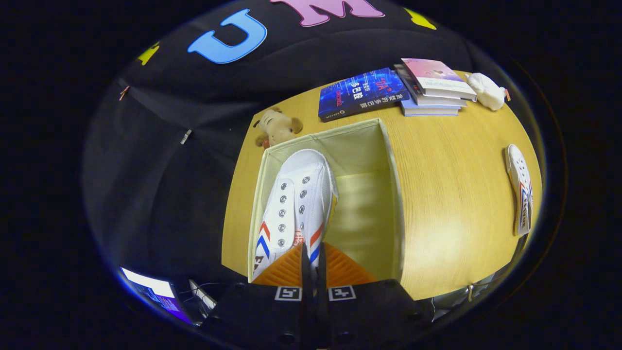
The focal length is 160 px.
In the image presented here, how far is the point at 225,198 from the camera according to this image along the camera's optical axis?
0.85 metres

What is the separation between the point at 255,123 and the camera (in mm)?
716

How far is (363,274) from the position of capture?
0.08 metres

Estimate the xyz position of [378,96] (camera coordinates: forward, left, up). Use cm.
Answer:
(32.9, -16.0, 24.6)

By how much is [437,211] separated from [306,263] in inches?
10.59

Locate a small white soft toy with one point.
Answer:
(486, 91)

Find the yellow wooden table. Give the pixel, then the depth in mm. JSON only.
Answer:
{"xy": [452, 194], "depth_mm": 226}

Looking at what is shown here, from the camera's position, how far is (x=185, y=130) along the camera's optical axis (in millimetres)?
686

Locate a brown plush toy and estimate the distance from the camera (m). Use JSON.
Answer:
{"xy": [277, 127], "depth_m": 0.478}

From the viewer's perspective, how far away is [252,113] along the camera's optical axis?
2.619ft

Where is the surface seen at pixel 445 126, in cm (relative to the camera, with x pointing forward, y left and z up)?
(27.8, -32.8, 15.8)

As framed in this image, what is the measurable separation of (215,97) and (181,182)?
0.56 metres

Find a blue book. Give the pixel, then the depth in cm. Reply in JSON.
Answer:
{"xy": [362, 92], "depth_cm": 36.5}

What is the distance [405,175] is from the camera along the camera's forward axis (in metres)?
0.29

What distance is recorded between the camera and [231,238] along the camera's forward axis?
1.560 ft

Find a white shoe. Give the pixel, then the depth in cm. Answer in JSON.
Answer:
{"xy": [296, 204], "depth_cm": 15.0}

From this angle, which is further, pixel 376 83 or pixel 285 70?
pixel 285 70

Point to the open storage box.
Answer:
(388,160)

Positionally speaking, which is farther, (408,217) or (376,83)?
(376,83)

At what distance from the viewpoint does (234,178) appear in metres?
0.61

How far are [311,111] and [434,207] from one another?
0.51 m

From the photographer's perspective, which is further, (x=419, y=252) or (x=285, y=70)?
(x=285, y=70)

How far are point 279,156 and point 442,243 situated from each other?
354 mm
